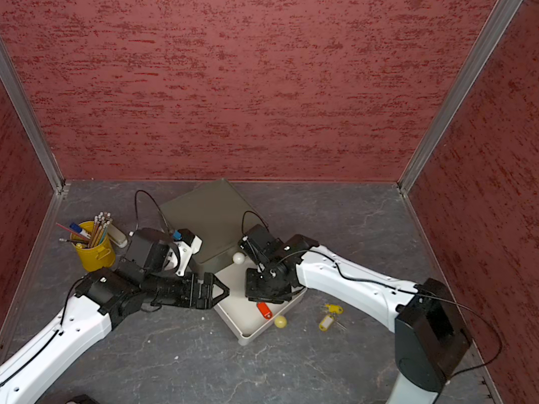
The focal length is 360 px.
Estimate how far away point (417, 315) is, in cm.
46.4
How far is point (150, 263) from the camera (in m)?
0.592
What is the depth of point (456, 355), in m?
0.486
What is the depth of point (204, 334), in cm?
90.4
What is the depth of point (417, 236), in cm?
114.7
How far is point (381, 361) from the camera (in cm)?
86.9
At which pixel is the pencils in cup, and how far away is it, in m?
(92, 239), 0.937 m
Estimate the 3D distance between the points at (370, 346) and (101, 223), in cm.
72.8
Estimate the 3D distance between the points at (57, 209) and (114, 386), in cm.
61.6
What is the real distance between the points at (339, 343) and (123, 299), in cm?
60.0
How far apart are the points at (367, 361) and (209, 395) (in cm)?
39.1
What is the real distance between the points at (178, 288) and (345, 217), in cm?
69.5
